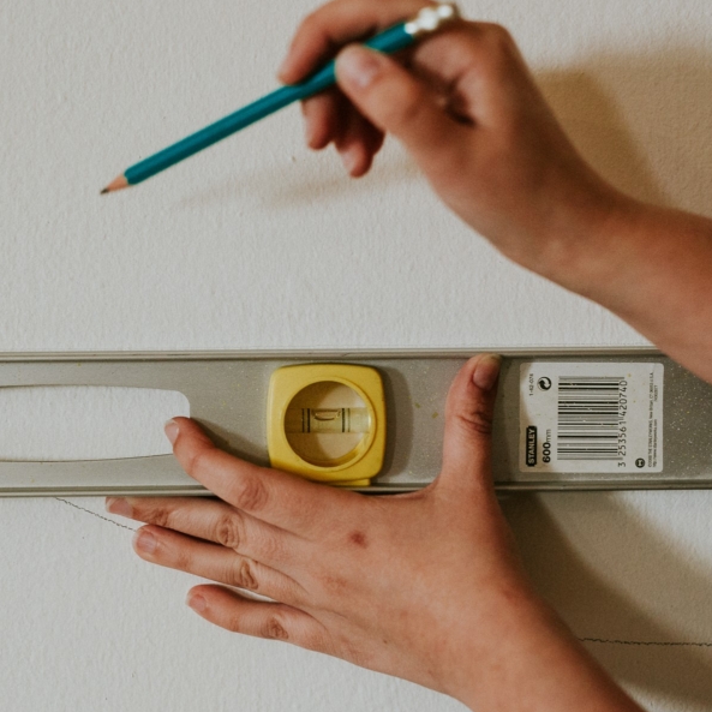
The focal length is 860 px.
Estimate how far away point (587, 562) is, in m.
0.373
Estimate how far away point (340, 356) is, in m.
0.351
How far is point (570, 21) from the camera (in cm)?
35.8
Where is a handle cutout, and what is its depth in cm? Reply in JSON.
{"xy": [42, 423], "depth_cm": 36.3}
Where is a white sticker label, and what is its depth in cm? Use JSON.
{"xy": [591, 417], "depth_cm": 35.6}
